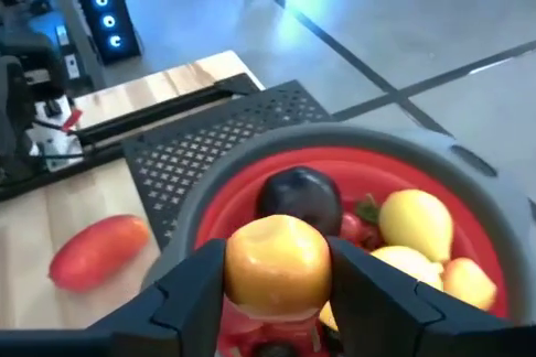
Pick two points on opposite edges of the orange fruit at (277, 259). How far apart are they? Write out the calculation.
Physical span ≈ 2.9 cm
Endpoints: (277, 215), (277, 320)
Apparent span = 320 − 215 = 105 px
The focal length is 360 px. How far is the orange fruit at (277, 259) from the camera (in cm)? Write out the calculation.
Distance from the camera = focal length × physical span ÷ apparent span = 360 × 2.9 ÷ 105 = 9.9 cm
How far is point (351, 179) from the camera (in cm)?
27.2
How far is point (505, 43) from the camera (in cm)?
213.7
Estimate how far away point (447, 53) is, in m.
2.11
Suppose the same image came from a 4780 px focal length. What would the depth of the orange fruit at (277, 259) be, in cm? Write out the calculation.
Distance from the camera = focal length × physical span ÷ apparent span = 4780 × 2.9 ÷ 105 = 132.0 cm
